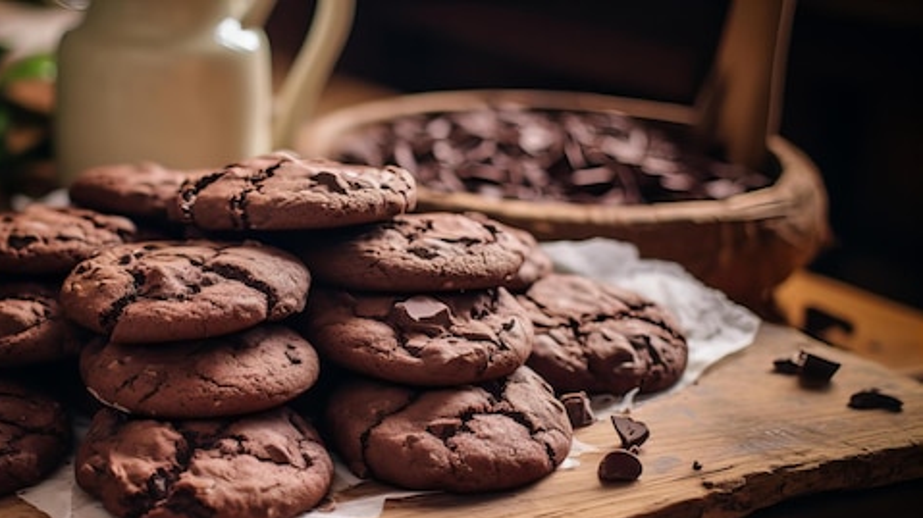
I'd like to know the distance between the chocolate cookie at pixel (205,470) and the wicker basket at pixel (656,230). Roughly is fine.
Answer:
Somewhere around 11 inches.
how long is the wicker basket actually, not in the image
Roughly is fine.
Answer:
Somewhere around 9 inches.
